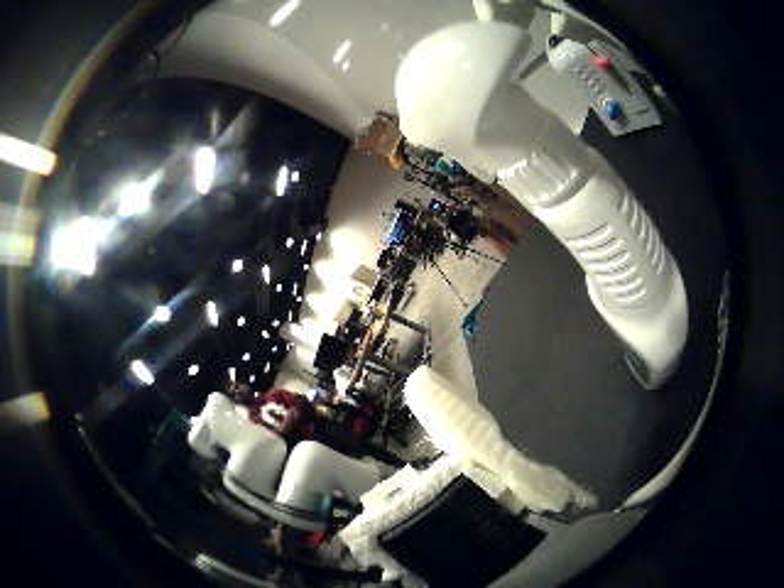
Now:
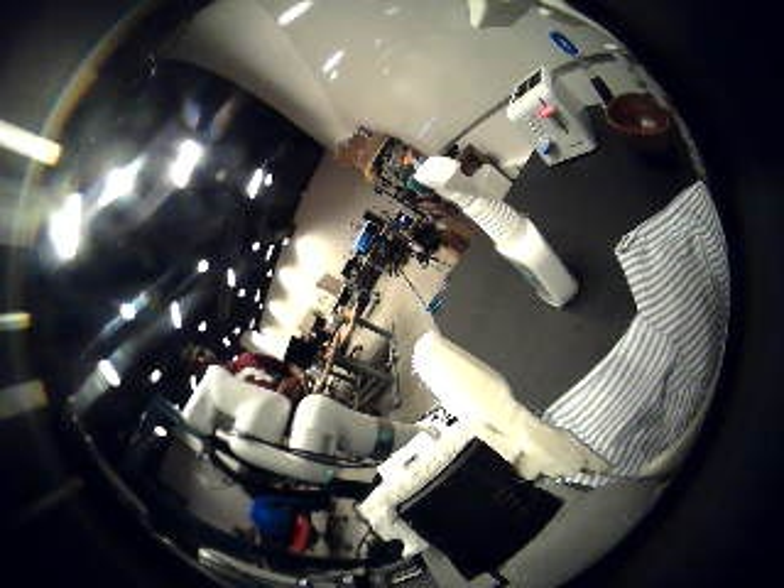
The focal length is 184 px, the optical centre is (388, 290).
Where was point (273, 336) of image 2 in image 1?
[311, 326]
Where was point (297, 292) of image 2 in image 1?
[333, 284]
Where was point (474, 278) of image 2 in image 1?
[524, 298]
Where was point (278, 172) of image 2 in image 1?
[303, 168]
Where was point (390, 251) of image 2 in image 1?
[424, 240]
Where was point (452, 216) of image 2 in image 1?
[489, 202]
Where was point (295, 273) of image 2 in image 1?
[330, 265]
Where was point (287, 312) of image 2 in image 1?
[324, 303]
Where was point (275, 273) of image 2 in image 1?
[311, 266]
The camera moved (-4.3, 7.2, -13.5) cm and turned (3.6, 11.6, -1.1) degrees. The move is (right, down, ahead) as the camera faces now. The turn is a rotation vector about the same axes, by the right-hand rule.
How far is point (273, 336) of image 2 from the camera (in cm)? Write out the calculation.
In image 1: (311, 326)
Lens distortion: too large to triangulate
Depth ≈ 617.5 cm
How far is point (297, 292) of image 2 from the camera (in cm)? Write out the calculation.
In image 1: (333, 284)
Lens distortion: small
Without the rotation = (333, 284) rotated by (-3.6, -11.6, 1.1) degrees = (289, 294)
Disparity in x = 289 - 297 = -8 px, too small to triangulate
Depth ≈ 593.0 cm
